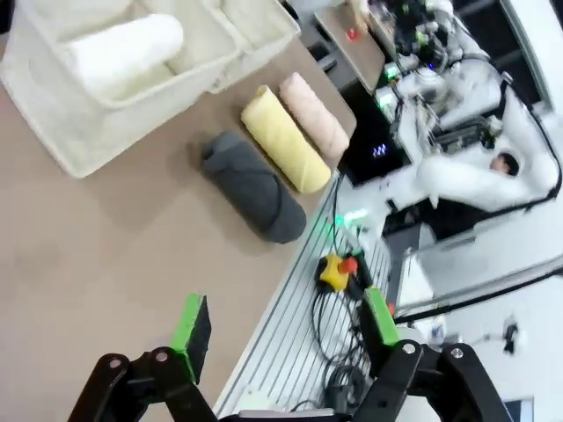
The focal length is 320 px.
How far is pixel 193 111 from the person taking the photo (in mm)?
512

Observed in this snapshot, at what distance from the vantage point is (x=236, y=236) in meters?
0.495

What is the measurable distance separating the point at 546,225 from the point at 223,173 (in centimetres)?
298.5

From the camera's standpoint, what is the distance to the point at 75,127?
0.902 ft

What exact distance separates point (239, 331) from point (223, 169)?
0.237 m

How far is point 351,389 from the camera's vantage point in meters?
0.777

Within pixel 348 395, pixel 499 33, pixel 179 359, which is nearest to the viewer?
pixel 179 359

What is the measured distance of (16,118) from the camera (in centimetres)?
28.1

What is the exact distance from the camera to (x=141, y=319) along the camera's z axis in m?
0.340

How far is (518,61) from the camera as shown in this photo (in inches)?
114.31

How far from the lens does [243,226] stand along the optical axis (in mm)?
515

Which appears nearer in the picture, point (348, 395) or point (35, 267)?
point (35, 267)

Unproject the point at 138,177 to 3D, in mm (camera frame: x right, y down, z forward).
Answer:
(-192, -53, 400)

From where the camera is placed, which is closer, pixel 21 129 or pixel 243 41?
pixel 21 129

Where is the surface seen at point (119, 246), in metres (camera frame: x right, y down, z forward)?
(-0.195, 0.037, 0.350)

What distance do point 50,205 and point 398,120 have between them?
204.6cm

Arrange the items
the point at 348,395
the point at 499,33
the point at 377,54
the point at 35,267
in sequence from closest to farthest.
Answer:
the point at 35,267 < the point at 348,395 < the point at 377,54 < the point at 499,33

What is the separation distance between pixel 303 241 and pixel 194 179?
1.495 ft

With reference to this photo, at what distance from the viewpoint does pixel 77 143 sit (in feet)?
0.971

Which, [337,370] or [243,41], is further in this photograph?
[337,370]

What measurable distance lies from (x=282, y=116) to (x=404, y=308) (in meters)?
0.785

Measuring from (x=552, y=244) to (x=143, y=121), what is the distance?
9.730ft

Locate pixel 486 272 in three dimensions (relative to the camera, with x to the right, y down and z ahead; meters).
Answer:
(1.740, 0.471, 2.278)
